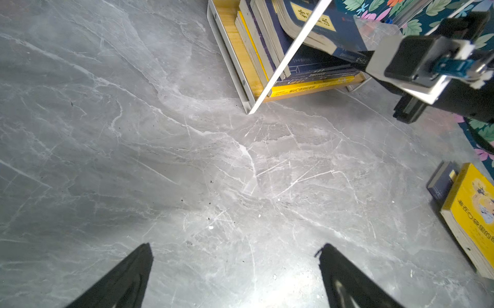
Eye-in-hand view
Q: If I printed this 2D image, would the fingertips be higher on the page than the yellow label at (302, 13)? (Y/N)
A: N
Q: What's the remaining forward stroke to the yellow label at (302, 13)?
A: 22.7cm
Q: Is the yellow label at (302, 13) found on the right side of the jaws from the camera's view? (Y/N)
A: Y
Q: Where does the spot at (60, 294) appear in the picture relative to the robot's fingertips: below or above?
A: below
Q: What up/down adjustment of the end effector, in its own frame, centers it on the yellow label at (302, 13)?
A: 14.5cm up
